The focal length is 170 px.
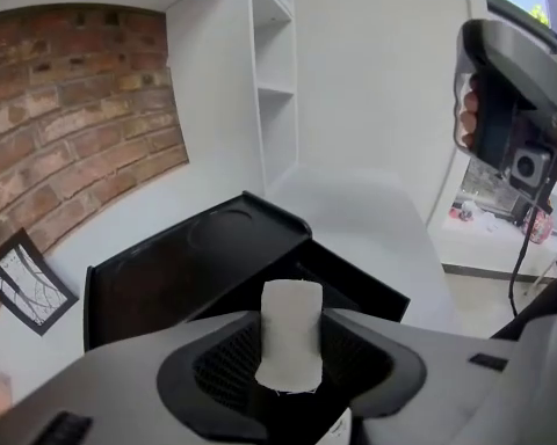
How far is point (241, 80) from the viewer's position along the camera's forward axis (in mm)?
291

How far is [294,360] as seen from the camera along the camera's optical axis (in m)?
0.10

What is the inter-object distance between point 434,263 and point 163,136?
800 mm

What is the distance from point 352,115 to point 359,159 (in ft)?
0.74

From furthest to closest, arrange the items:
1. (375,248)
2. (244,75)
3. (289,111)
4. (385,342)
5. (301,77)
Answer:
(301,77), (289,111), (375,248), (244,75), (385,342)

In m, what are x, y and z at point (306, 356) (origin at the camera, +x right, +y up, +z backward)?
(0.017, -0.088, -0.097)

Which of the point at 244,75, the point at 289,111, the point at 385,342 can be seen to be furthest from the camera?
the point at 289,111

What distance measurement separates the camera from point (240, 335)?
0.274ft

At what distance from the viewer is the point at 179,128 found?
481mm

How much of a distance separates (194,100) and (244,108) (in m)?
0.14

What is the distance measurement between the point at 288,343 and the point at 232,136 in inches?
15.95

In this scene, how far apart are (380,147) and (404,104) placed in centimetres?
24.0

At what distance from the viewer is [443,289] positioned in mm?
259

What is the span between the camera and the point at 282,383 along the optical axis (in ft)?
0.31

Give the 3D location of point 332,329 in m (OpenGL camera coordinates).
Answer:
(0.031, -0.065, -0.092)

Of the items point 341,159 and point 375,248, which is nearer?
point 375,248

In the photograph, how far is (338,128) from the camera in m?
0.78

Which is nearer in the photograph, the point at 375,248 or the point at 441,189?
the point at 375,248

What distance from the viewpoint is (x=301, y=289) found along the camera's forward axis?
11.0 cm

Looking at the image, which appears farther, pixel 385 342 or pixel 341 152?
pixel 341 152

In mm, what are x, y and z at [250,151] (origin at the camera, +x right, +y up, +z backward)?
(-66, 163, -383)

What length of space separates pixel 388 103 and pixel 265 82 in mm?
569

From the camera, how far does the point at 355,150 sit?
80.6cm
